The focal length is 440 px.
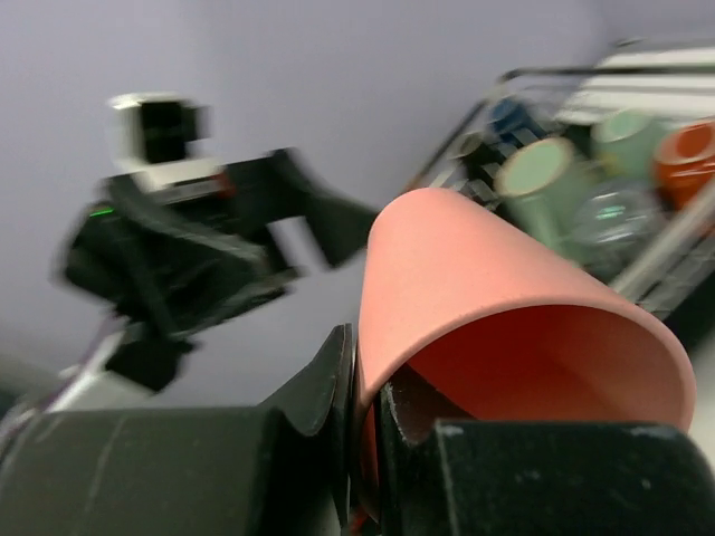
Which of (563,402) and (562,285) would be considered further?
(563,402)

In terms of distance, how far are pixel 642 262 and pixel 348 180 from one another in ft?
1.512

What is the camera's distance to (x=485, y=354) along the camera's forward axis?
0.156 meters

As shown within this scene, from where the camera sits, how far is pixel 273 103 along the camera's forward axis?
0.626 metres

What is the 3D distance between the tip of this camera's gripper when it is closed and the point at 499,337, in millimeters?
50

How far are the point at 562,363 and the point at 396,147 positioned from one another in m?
0.611

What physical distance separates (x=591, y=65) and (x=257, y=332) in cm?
73.8

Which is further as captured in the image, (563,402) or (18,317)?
(18,317)

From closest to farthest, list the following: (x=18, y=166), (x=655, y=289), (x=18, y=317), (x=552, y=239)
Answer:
(x=655, y=289) → (x=552, y=239) → (x=18, y=166) → (x=18, y=317)

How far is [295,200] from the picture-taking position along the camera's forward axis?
1.021 ft

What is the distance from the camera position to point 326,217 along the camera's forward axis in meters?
0.305

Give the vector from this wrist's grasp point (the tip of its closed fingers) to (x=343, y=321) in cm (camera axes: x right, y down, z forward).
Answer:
(-4.1, 6.8, 67.3)

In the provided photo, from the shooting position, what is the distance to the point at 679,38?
2.064 feet

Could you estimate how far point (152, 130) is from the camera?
0.925ft

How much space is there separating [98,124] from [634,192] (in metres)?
0.630

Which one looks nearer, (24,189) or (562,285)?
(562,285)

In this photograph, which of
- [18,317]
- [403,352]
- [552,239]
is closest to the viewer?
[403,352]

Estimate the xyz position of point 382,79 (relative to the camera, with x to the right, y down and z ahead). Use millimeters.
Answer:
(24, -291, 654)

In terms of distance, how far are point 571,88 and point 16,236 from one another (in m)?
0.881

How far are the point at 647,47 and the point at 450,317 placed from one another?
80.9 cm

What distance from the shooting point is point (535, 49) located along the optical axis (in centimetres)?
70.0

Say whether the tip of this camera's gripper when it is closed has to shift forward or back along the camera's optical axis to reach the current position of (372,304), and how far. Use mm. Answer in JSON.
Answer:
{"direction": "back", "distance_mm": 23}

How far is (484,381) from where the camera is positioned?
15.2cm

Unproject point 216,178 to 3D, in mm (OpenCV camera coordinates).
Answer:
(-98, -63, 286)

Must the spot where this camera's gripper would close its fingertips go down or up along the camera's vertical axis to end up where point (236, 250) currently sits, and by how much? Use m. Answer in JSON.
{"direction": "up", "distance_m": 0.030}

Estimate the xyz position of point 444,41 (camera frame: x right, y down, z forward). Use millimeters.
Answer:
(117, -350, 655)

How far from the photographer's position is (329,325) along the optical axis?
0.819 metres
